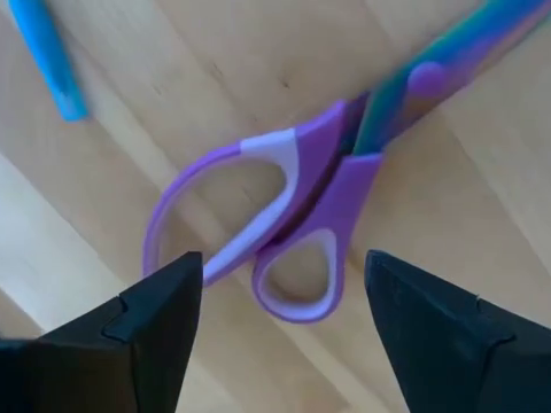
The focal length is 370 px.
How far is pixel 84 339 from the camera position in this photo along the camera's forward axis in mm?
59

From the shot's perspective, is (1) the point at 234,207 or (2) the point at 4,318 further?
(2) the point at 4,318

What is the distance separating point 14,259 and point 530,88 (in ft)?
0.698

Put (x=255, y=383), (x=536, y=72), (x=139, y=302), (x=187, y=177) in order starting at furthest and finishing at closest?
(x=255, y=383) → (x=187, y=177) → (x=536, y=72) → (x=139, y=302)

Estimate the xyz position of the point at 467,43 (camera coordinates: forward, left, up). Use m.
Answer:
(0.102, -0.051, 0.043)

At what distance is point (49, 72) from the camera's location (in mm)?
124

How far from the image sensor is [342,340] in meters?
0.150

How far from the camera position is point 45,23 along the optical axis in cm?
12.0

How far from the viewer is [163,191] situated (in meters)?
0.140

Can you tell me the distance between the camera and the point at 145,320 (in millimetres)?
67

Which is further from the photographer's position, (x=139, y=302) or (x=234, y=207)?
(x=234, y=207)

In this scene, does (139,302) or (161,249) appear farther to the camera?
(161,249)

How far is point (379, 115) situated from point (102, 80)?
9.5 cm

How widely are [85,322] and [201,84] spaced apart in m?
0.085

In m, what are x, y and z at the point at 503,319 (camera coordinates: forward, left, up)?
(0.070, -0.041, -0.021)

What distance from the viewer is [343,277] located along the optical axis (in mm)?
137

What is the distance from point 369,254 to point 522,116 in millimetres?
58

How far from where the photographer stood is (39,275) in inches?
6.64

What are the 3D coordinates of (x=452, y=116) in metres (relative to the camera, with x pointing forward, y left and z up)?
(0.113, -0.052, 0.026)

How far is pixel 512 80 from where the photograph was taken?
108mm

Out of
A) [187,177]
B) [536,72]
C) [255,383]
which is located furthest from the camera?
[255,383]

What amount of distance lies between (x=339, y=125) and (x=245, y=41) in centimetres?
3.9

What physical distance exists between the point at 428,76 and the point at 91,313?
0.334 feet
